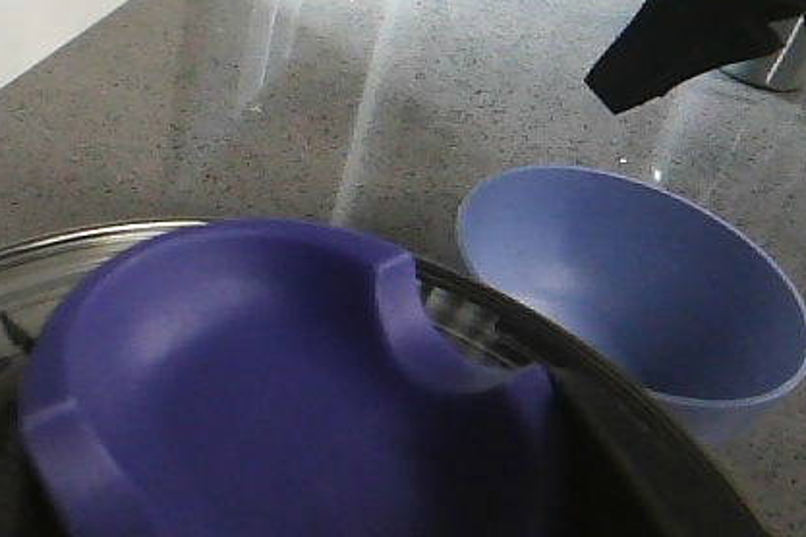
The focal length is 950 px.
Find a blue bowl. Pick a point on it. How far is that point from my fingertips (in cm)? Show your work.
Where the fingertips would meet: pixel (299, 429), depth ≈ 11.6 cm
Blue bowl: pixel (613, 255), depth ≈ 47.1 cm
Ahead = object depth - fingertip depth = 47.1 - 11.6 = 35.5 cm
Right of the fingertips ≈ 15.3 cm
Down from the fingertips ≈ 1.5 cm
Distance = √(ahead² + right² + down²) = √(35.5² + 15.3² + 1.5²) = 38.7 cm
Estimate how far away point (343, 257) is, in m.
0.13
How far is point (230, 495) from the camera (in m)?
0.10
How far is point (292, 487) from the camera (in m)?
0.11
